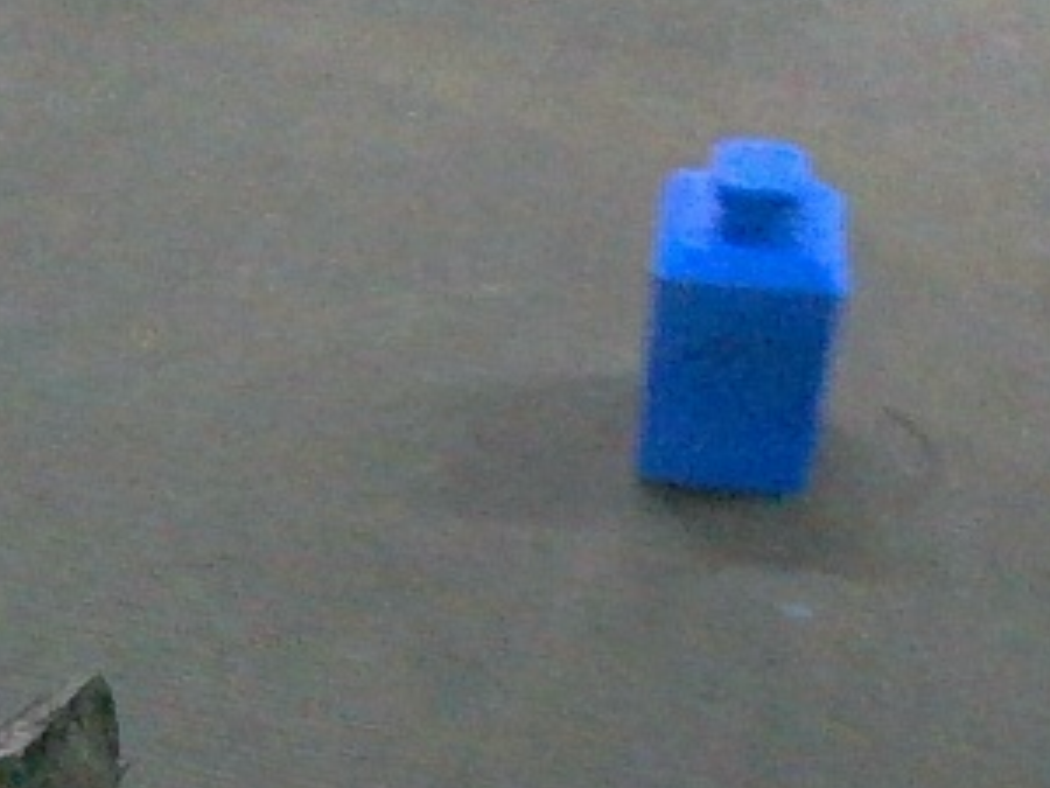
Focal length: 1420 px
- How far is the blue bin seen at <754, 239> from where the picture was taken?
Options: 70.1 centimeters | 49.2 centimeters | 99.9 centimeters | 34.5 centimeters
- 34.5 centimeters
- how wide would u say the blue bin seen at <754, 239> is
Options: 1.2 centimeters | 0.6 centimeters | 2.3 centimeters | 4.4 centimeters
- 4.4 centimeters
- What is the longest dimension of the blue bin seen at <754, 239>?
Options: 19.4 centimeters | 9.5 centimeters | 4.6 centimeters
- 9.5 centimeters
